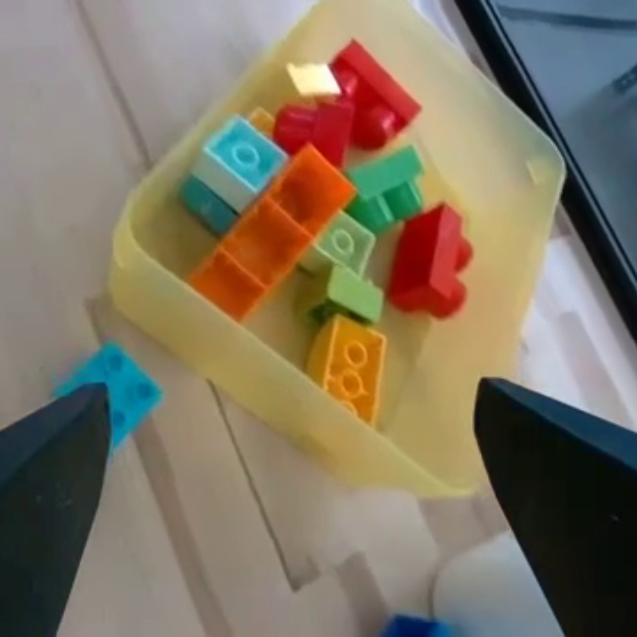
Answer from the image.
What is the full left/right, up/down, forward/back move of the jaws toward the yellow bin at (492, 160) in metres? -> Right by 0.152 m, then up by 0.018 m, then forward by 0.305 m
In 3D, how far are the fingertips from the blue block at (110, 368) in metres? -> 0.141 m
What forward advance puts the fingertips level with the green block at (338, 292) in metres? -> 0.178 m
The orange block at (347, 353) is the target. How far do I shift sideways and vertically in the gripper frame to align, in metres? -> Right by 0.038 m, then down by 0.066 m
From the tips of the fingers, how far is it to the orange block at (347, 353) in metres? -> 0.191 m
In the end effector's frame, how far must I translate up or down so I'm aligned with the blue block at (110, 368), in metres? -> Down by 0.046 m
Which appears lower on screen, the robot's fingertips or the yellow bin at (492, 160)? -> The robot's fingertips
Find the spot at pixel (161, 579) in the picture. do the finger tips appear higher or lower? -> Higher
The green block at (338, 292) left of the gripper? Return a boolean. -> False
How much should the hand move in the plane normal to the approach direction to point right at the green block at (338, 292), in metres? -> Right by 0.032 m, then down by 0.035 m
